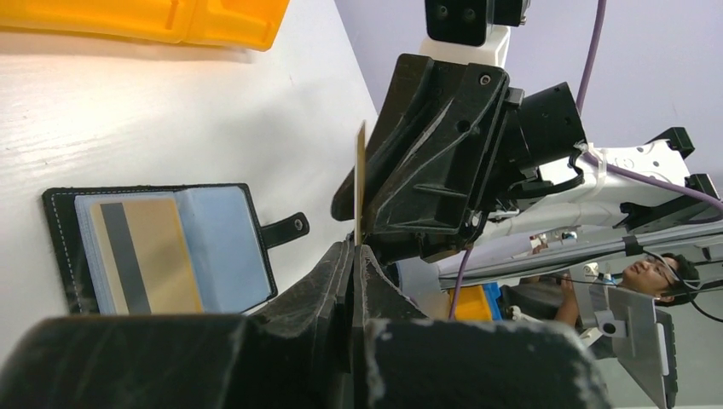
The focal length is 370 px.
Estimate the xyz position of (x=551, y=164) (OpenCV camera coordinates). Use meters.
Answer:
(0.160, -0.038, 0.319)

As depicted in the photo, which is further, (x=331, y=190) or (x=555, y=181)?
(x=331, y=190)

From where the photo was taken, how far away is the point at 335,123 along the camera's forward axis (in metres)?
0.550

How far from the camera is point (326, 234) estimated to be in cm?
44.2

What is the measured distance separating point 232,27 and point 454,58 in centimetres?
18.9

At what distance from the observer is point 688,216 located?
408mm

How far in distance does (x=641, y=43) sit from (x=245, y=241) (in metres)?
0.711

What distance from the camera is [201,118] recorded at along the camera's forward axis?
302 millimetres

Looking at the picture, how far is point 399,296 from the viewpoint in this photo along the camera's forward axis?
0.089m

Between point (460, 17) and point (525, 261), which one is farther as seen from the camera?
point (525, 261)

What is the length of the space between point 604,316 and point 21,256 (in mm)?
916

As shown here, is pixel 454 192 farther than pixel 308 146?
No

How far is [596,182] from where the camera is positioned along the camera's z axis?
36.1 centimetres

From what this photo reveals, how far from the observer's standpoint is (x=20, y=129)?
0.607 ft

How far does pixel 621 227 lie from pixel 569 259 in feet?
0.944

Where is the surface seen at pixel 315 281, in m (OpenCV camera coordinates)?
(-0.014, 0.019, 0.098)

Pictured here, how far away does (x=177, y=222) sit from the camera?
244 millimetres
